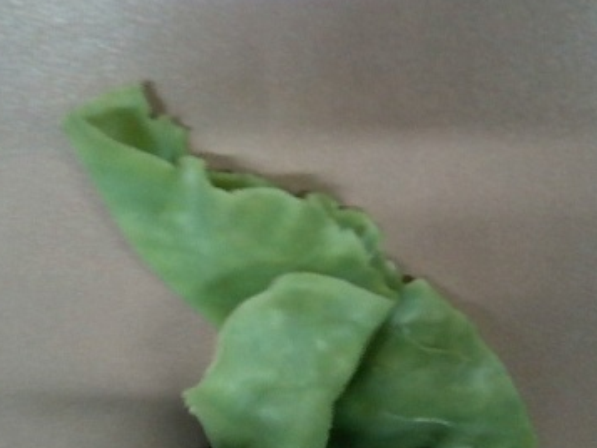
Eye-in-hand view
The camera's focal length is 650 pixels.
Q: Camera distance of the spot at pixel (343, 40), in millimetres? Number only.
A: 126
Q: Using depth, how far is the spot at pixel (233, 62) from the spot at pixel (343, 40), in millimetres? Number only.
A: 22
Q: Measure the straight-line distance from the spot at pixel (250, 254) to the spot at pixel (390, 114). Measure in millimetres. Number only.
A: 39
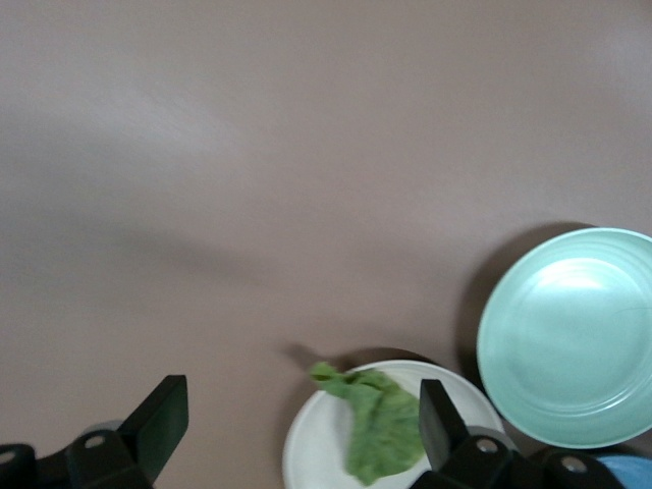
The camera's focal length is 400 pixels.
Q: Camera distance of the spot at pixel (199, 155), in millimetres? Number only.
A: 339
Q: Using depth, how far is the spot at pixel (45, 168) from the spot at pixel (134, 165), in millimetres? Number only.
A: 78
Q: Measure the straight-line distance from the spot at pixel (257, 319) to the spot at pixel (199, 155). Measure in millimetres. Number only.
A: 153
